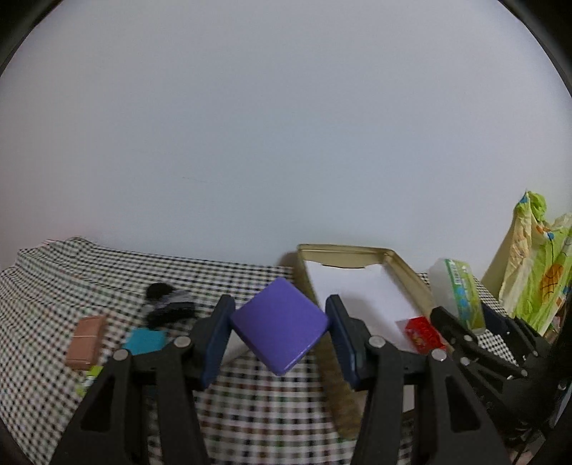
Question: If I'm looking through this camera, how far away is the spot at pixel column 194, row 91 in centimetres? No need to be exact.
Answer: 25 centimeters.

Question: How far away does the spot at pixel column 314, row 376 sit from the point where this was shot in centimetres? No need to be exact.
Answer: 20 centimeters.

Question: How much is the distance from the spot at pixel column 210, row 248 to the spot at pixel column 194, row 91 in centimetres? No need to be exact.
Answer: 26 centimeters.

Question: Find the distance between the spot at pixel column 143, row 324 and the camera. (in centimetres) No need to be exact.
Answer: 22 centimeters.

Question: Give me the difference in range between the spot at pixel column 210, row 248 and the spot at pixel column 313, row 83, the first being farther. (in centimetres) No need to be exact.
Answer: 11 centimeters.

